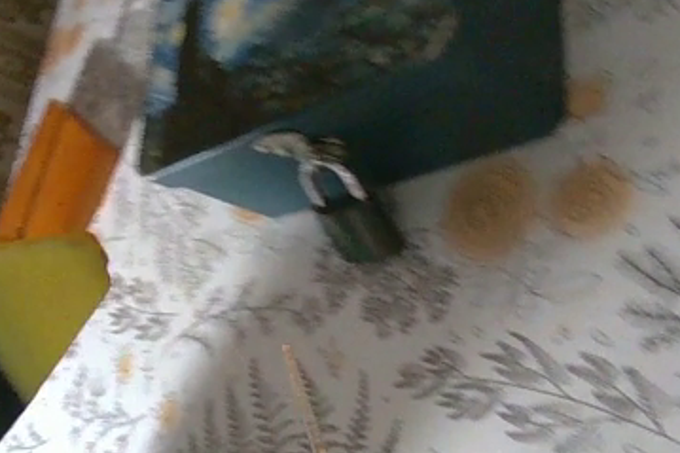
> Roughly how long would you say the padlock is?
0.047 meters
